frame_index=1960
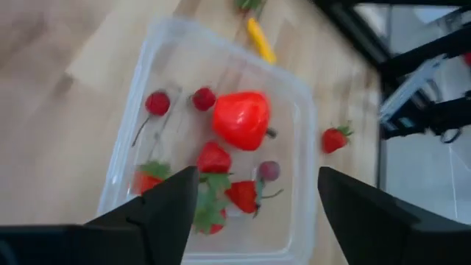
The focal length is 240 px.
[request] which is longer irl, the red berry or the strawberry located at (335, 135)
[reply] The strawberry.
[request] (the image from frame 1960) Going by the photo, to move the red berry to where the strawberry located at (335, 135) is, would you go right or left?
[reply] Right.
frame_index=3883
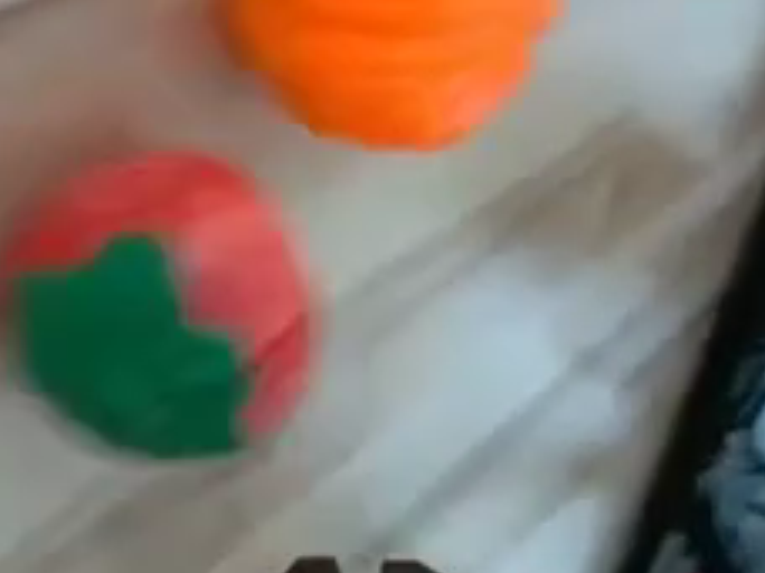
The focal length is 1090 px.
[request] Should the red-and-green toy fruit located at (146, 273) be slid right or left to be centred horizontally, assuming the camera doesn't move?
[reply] Right.
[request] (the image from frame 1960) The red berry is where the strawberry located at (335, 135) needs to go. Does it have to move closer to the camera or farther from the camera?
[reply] Closer.
